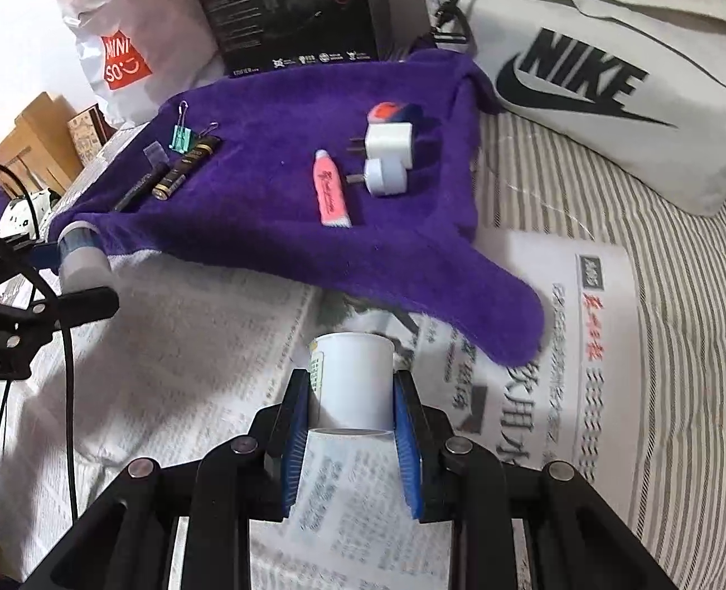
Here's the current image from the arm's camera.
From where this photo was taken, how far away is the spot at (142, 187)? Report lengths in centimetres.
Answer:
25.6 centimetres
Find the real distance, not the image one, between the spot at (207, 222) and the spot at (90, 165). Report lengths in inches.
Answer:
16.1 inches
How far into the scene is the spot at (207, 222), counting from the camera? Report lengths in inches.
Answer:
6.9 inches
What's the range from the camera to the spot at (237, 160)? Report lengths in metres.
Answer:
0.259 metres
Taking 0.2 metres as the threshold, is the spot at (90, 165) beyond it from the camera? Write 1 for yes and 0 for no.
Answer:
1
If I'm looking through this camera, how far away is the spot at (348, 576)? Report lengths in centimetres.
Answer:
10.0 centimetres
